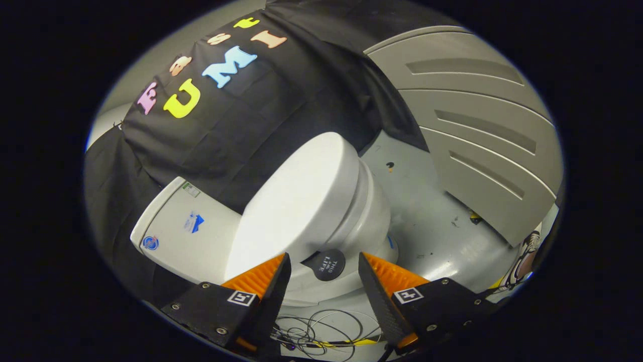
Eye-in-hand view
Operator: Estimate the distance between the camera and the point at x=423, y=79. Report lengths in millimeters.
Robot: Depth: 173 millimeters.
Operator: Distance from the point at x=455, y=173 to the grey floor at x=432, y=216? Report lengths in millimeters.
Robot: 204 millimeters
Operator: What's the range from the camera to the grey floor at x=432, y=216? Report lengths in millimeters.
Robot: Estimated at 453 millimeters.
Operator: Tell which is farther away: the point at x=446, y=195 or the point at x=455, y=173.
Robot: The point at x=446, y=195 sits farther back.
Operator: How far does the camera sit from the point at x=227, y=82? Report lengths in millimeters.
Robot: The camera is 717 millimeters from the point at x=227, y=82.
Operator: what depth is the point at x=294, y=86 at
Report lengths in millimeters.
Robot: Depth: 822 millimeters.
